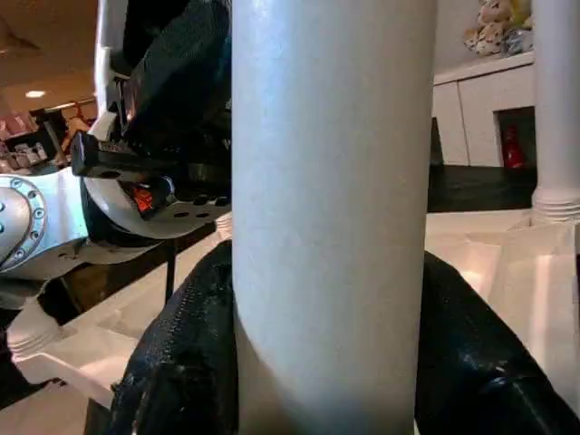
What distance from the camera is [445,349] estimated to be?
0.070m

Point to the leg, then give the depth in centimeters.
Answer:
(330,182), 6.2 centimeters

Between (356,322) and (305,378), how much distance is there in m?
0.014

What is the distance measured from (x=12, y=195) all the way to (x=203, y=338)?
8.03 inches

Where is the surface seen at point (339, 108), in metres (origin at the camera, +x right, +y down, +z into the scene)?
(0.008, -0.019, 0.061)

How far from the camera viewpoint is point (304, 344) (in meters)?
0.065

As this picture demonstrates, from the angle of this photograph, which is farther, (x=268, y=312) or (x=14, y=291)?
(x=14, y=291)

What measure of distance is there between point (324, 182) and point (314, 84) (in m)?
0.017

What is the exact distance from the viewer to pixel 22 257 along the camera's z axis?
8.06 inches

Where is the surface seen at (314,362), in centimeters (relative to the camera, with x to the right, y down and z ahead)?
(0.4, 2.6, 6.5)

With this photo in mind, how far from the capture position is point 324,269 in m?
0.063

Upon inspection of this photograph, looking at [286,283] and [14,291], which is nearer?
[286,283]

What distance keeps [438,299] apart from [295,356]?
0.111 feet

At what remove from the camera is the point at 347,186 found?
0.205 ft

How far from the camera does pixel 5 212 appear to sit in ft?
0.657

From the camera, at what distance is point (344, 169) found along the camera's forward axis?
0.203ft

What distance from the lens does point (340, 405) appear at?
0.218ft
